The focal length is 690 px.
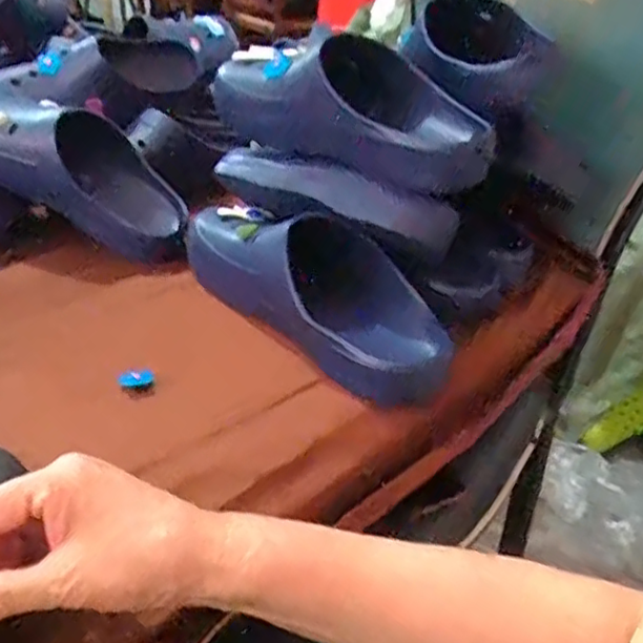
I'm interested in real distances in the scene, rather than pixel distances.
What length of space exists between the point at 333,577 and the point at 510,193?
0.50 m

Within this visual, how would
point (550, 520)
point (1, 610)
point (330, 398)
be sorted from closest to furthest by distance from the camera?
point (1, 610) < point (330, 398) < point (550, 520)

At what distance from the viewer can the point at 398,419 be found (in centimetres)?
50.5

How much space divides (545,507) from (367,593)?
1.05m

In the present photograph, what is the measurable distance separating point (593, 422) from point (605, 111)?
69.0cm

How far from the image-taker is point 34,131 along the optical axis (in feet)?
2.15

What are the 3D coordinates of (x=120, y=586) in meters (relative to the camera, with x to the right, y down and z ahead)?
(-0.085, 0.111, 0.289)

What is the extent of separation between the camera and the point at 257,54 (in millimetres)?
653

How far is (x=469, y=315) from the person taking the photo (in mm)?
628

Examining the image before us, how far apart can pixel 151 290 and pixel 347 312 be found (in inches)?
9.78

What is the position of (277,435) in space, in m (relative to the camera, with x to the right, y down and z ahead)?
(-0.031, 0.081, 0.489)

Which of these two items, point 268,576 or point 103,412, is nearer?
point 268,576

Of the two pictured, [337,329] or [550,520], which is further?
[550,520]

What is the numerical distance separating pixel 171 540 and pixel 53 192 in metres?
0.47

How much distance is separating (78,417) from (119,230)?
0.642 feet

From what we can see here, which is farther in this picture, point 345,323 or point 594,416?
point 594,416

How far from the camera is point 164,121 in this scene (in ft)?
2.66

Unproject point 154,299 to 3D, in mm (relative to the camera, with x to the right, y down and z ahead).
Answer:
(-175, -23, 721)

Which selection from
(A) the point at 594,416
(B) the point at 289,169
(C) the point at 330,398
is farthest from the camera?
(A) the point at 594,416

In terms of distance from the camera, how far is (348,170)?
23.00 inches

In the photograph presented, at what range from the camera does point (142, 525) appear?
29.6 centimetres

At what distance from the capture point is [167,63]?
0.92 meters

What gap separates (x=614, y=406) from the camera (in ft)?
4.52
